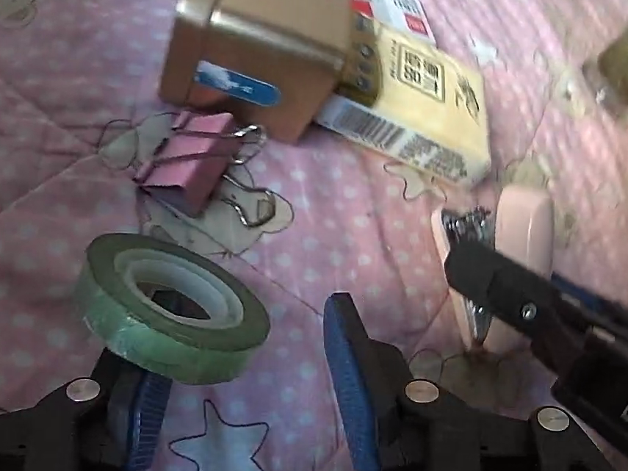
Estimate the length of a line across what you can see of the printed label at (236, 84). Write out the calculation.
Physical size ≈ 2.8 cm
Endpoints: (196, 70), (279, 99)
Size in the image = √((279 − 196)² + (99 − 70)²) = 88 px
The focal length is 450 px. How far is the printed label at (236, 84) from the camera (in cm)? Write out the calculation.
Depth = focal length × physical size ÷ size in the image = 450 × 2.8 ÷ 88 = 14.3 cm
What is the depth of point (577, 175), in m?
0.225
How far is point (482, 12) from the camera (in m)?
0.275
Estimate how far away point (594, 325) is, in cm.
8.9
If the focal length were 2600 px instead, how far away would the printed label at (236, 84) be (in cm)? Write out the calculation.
Depth = focal length × physical size ÷ size in the image = 2600 × 2.8 ÷ 88 = 82.7 cm
